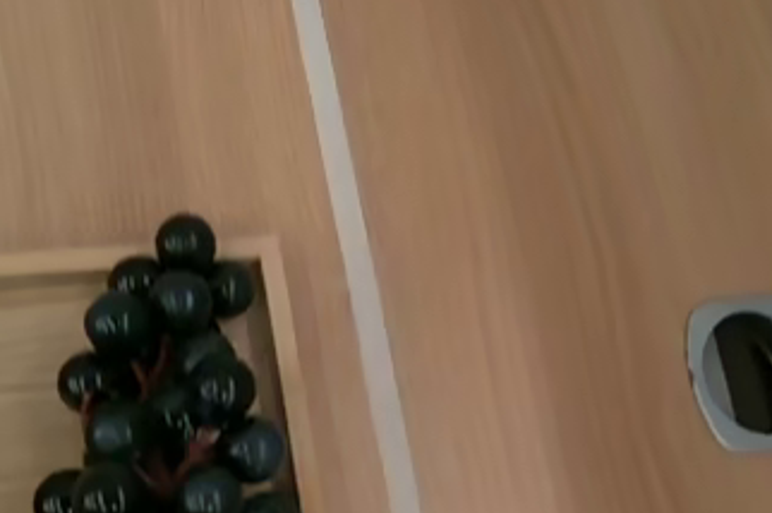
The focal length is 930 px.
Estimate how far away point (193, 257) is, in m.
0.308
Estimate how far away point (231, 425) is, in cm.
28.2
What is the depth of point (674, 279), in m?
0.403
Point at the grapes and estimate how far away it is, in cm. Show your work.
Position in the image: (171, 461)
Edge pixels: (37, 489), (275, 424)
Apparent span = sqrt((275 - 37)^2 + (489 - 424)^2) = 247 px
Real span ≈ 7.3 cm
Depth = focal length * real span / apparent span = 930 * 7.3 / 247 = 27.5 cm
